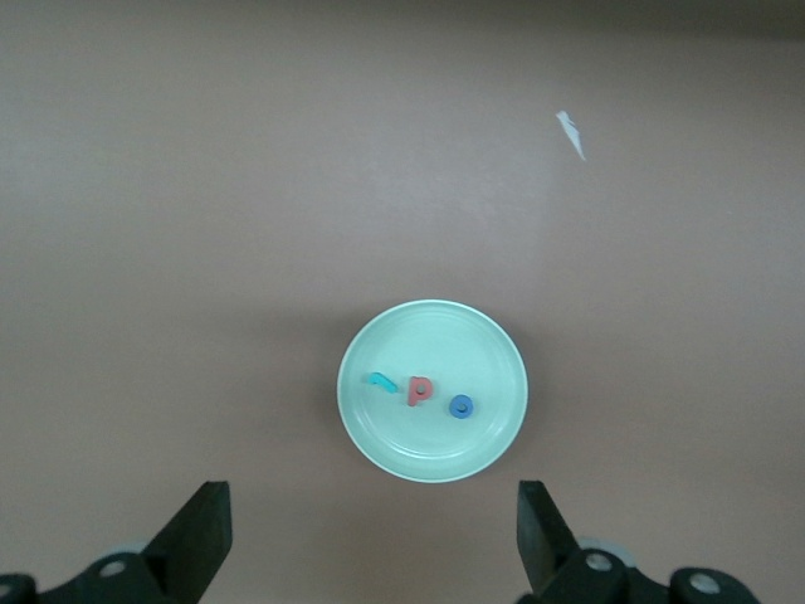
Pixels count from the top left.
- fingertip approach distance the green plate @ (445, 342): 14.0 inches
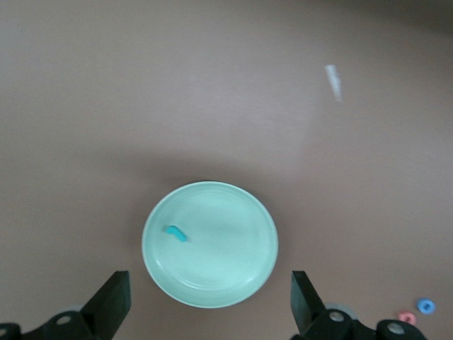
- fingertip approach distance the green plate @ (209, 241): 10.0 inches
